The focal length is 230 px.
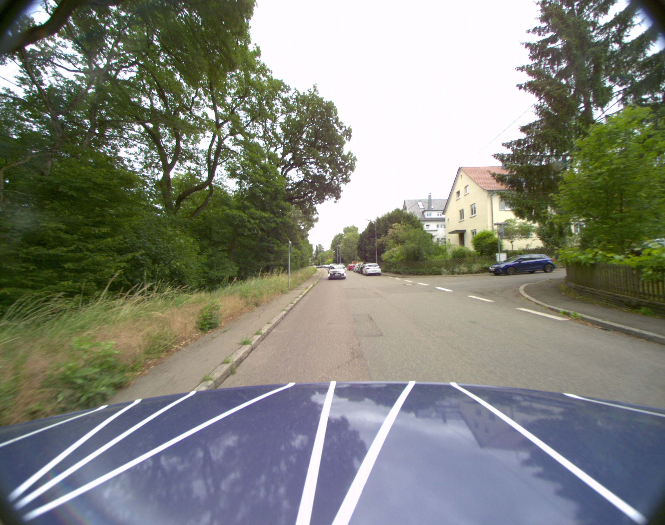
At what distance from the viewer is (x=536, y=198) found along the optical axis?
1194 cm

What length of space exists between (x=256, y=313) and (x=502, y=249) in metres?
21.6

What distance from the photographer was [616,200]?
7.56 m

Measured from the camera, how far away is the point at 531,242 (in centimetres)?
2400

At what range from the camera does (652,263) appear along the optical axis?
17.5ft

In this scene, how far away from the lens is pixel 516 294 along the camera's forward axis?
9792 millimetres

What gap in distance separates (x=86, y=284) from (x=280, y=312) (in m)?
5.64

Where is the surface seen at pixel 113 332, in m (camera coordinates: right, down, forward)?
(-3.29, 1.01, 3.49)

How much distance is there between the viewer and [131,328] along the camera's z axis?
4133 millimetres

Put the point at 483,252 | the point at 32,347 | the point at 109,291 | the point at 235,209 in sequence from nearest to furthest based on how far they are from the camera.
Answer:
the point at 32,347, the point at 109,291, the point at 235,209, the point at 483,252

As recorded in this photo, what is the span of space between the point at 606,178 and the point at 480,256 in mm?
16108

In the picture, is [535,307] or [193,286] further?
[193,286]

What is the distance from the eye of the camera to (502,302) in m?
8.67

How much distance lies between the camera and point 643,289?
18.2 ft

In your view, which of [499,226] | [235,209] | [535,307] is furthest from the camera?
[499,226]

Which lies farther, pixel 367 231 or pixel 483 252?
pixel 367 231

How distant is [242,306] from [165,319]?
2.65 meters

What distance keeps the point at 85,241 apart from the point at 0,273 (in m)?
2.86

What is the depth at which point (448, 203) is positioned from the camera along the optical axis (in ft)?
106

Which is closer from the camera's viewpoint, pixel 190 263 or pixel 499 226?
pixel 190 263

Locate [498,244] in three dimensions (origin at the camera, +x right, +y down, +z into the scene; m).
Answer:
(14.31, -1.79, 20.34)

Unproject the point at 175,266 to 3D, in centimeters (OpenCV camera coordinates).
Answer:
(-647, 6, 952)

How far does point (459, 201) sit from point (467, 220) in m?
3.24
